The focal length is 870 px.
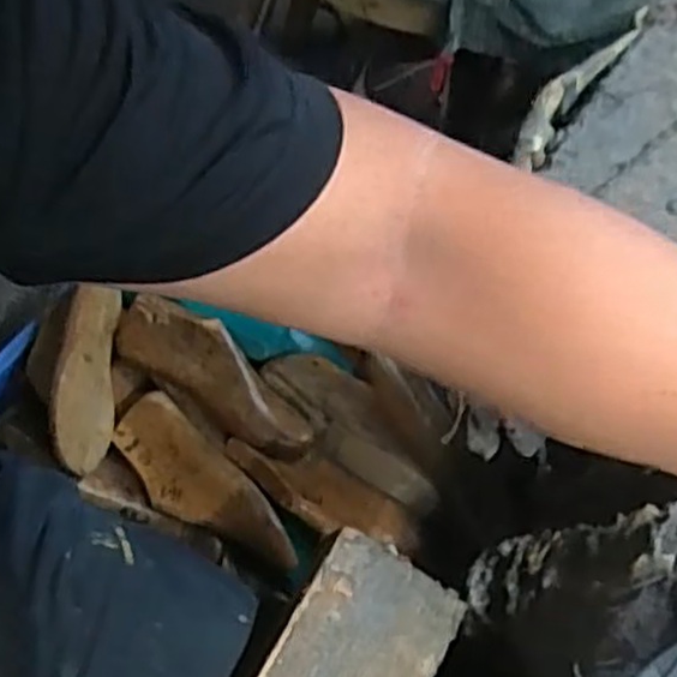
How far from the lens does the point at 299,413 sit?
849mm

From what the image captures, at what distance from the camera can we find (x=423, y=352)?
341 millimetres

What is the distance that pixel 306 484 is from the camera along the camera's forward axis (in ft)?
2.64

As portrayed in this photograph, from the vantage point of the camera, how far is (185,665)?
48.0 centimetres

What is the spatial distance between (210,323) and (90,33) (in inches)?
23.51

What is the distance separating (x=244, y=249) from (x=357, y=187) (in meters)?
0.05

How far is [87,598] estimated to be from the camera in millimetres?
489

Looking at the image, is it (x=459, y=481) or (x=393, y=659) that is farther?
(x=459, y=481)

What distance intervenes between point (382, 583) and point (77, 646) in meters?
0.18

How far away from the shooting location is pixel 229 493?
2.577 feet

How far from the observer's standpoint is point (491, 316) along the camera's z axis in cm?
32.3

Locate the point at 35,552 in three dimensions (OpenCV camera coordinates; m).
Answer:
(-0.181, 0.128, 0.499)

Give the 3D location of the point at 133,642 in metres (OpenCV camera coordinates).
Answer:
(-0.118, 0.175, 0.481)

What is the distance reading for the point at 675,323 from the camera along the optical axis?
12.03 inches

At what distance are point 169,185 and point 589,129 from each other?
0.33 meters

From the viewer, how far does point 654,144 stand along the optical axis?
0.52 meters

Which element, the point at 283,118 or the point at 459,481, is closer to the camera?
the point at 283,118

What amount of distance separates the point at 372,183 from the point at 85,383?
1.837 ft

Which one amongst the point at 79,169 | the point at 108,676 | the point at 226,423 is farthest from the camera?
the point at 226,423

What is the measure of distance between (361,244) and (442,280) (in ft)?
0.11

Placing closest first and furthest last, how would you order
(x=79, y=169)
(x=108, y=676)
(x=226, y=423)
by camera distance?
(x=79, y=169)
(x=108, y=676)
(x=226, y=423)

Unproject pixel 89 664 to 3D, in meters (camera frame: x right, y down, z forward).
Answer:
(-0.141, 0.185, 0.471)

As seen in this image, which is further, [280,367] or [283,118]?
[280,367]
